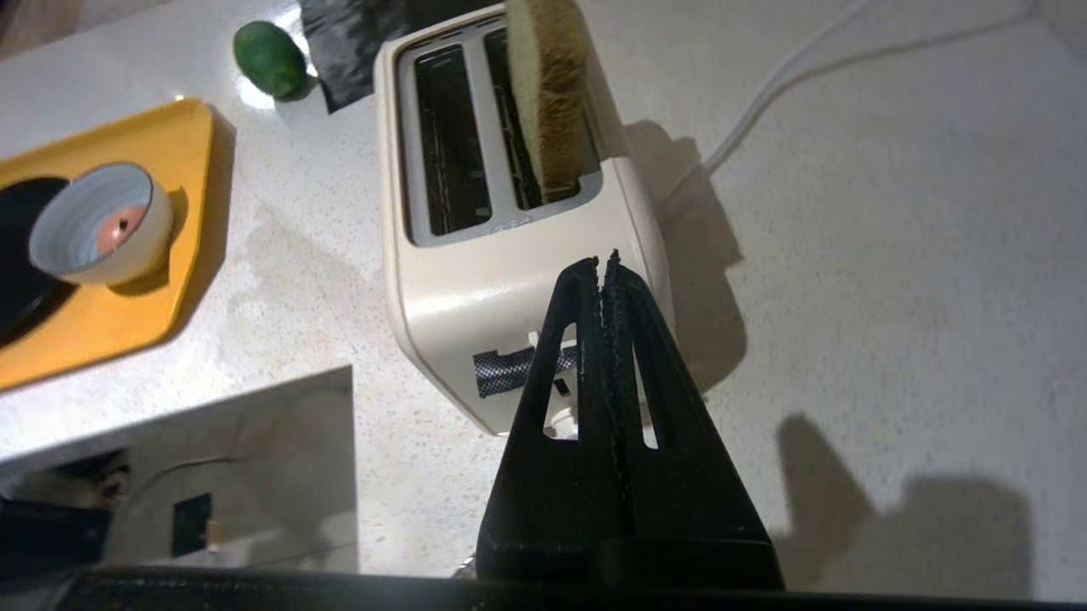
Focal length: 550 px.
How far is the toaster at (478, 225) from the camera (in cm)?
25.3
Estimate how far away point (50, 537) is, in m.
1.247
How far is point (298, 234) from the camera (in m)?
0.504
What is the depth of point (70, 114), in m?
0.673
